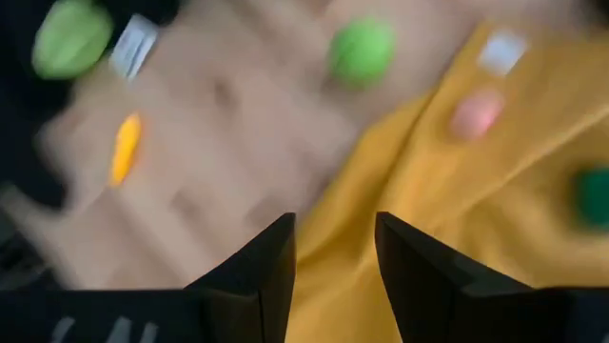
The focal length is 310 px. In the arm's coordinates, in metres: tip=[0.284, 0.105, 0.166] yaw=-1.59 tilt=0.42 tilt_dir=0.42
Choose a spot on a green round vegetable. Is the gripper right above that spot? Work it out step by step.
Green round vegetable: at (74, 31)
Where the gripper would land: (358, 196)
Offset right in the image ≈ -0.259 m
Offset up in the image ≈ 0.152 m
Image right, in the arm's axes = (cos(yaw), sin(yaw)) = (cos(-1.59), sin(-1.59)) = (-0.019, -1.000)
Image up, in the arm's axes = (-sin(yaw), cos(yaw)) = (1.000, -0.019)
Move = offset right * image right + offset up * image up = -0.259 * (-0.019, -1.000) + 0.152 * (1.000, -0.019) = (0.157, 0.256) m
New position = tip + move = (0.284, 0.105) + (0.157, 0.256) = (0.441, 0.361) m
Distance to move = sqrt(0.157^2 + 0.256^2) = 0.300 m
Lined up (within 0.02 m)? 0.300 >= 0.02, so no
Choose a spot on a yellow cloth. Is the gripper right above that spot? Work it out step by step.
Yellow cloth: at (479, 191)
Where the gripper would land: (358, 196)
Offset right in the image ≈ 0.100 m
Offset up in the image ≈ 0.005 m
Image right, in the arm's axes = (cos(yaw), sin(yaw)) = (cos(-1.59), sin(-1.59)) = (-0.019, -1.000)
Image up, in the arm's axes = (-sin(yaw), cos(yaw)) = (1.000, -0.019)
Move = offset right * image right + offset up * image up = 0.100 * (-0.019, -1.000) + 0.005 * (1.000, -0.019) = (0.003, -0.100) m
New position = tip + move = (0.284, 0.105) + (0.003, -0.100) = (0.287, 0.005) m
Distance to move = sqrt(0.003^2 + (-0.100)^2) = 0.100 m
Lined up (within 0.02 m)? 0.100 >= 0.02, so no
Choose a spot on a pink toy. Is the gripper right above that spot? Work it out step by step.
Pink toy: at (479, 110)
Where the gripper would land: (358, 196)
Offset right in the image ≈ 0.094 m
Offset up in the image ≈ 0.068 m
Image right, in the arm's axes = (cos(yaw), sin(yaw)) = (cos(-1.59), sin(-1.59)) = (-0.019, -1.000)
Image up, in the arm's axes = (-sin(yaw), cos(yaw)) = (1.000, -0.019)
Move = offset right * image right + offset up * image up = 0.094 * (-0.019, -1.000) + 0.068 * (1.000, -0.019) = (0.066, -0.095) m
New position = tip + move = (0.284, 0.105) + (0.066, -0.095) = (0.350, 0.010) m
Distance to move = sqrt(0.066^2 + (-0.095)^2) = 0.116 m
Lined up (within 0.02 m)? 0.116 >= 0.02, so no
